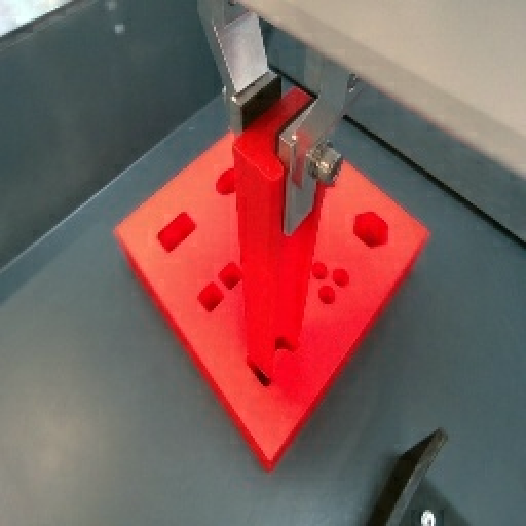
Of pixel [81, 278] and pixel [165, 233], pixel [81, 278] is lower.
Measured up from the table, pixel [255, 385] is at 2 inches.
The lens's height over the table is 12 inches.
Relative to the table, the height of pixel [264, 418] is 2 inches.
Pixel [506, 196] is 1 inch above the table.
